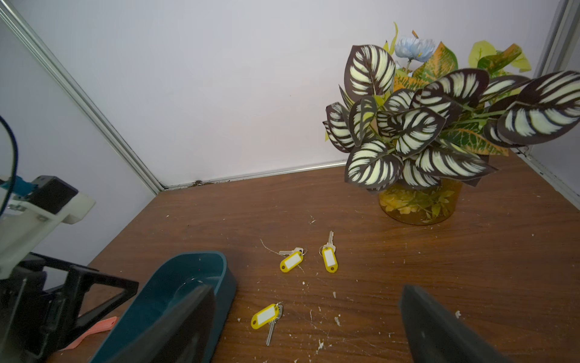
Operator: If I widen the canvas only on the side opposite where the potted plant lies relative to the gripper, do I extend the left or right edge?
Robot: Left
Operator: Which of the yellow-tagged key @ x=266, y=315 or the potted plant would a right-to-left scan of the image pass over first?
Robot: The potted plant
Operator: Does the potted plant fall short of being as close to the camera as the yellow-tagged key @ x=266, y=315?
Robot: No
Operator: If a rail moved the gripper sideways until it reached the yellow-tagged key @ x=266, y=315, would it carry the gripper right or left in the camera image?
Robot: Left
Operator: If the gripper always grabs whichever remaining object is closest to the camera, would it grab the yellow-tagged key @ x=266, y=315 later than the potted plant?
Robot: Yes
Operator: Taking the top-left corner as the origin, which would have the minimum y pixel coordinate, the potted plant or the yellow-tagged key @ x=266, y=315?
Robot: The potted plant
